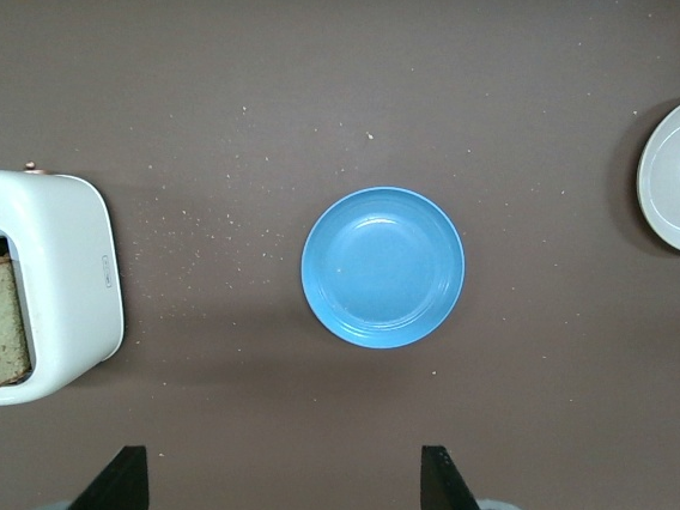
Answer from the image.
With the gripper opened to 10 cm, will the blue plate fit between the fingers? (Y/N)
N

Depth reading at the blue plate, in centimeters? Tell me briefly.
About 57.7 cm.

